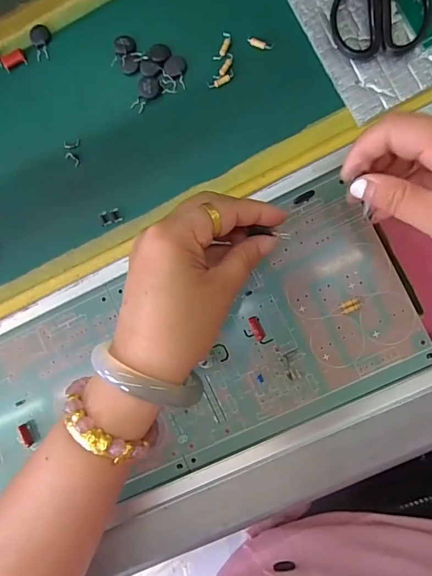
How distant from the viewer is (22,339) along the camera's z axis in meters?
0.317

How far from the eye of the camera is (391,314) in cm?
28.9

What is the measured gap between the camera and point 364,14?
27.7cm

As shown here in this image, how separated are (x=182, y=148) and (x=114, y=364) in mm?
161

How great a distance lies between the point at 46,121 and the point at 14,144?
2.9 centimetres

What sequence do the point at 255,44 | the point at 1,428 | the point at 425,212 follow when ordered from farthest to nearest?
the point at 1,428
the point at 255,44
the point at 425,212

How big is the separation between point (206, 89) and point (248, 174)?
0.067 m

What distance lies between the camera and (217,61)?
29.4 cm

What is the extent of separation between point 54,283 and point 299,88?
21.9 centimetres

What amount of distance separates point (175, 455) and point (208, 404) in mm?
44

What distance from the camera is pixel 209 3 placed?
0.299m

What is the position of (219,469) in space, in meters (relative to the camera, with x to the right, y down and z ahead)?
(0.002, 0.125, 0.295)

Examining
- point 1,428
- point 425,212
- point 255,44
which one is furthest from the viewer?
point 1,428

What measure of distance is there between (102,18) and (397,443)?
361mm

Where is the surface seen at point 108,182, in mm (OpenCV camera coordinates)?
(-76, -75, 302)

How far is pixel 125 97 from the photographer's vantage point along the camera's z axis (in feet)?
0.990

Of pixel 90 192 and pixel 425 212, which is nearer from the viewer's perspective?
pixel 425 212

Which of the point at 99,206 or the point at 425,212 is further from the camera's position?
the point at 99,206

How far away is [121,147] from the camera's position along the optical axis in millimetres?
301

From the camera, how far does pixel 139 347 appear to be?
0.693 ft

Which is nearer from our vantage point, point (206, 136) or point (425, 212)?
point (425, 212)

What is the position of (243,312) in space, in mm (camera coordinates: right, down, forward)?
(19, 17, 300)

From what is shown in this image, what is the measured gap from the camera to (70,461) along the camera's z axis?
0.217m
